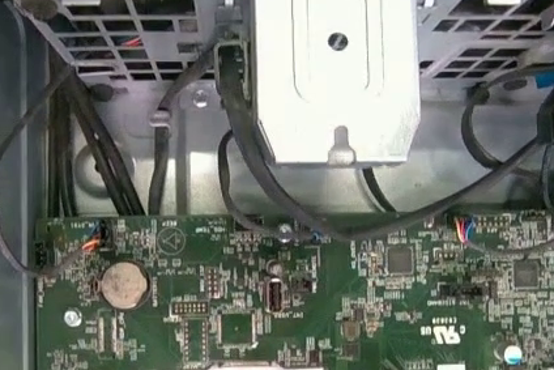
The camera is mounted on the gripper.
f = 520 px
### With left and right reversed by mistake, which of the coin battery @ [123, 285] or the metal drive cage would be picked as 'the one on the right'?
the coin battery

### If the photo were a map with north at the top, would the metal drive cage be south of the coin battery @ [123, 285]?
no

### If my eyes are on the coin battery @ [123, 285] and I'm where the camera is, should I glance left or right to spot the metal drive cage?
right

